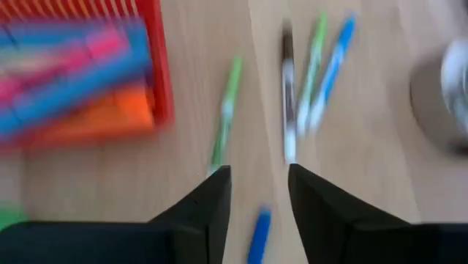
To tow the blue marker seen at (319,105) toward the nearer side edge of the picture, do you pull it right? Answer: yes
Is a leftward move in the image the correct choice for getting from the green-and-white marker seen at (228,108) to the blue marker seen at (319,105)? Answer: no
